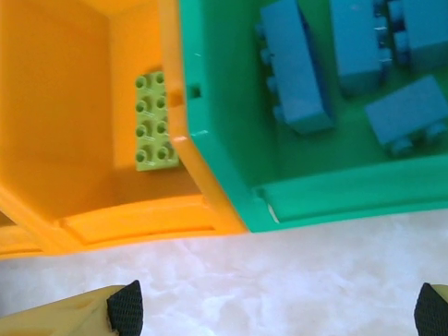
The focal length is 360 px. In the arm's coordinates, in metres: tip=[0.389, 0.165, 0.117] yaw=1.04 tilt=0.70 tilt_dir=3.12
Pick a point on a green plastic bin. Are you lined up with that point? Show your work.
Green plastic bin: at (368, 189)
Going straight down, the gripper lands at: (352, 261)
Offset right in the picture ≈ 0.016 m
Offset up in the picture ≈ 0.035 m
Picture right, in the arm's axes = (cos(yaw), sin(yaw)) = (cos(1.04), sin(1.04)) = (0.506, 0.862)
Picture up, in the arm's axes = (-sin(yaw), cos(yaw)) = (-0.862, 0.506)
Move = offset right × picture right + offset up × picture up = 0.016 × (0.506, 0.862) + 0.035 × (-0.862, 0.506) = (-0.022, 0.032) m
New position = tip + move = (0.389, 0.165) + (-0.022, 0.032) = (0.367, 0.197) m
Length of the move = √((-0.022)² + 0.032²) = 0.039 m
Lined up (within 0.02 m)? 0.039 ≥ 0.02, so no
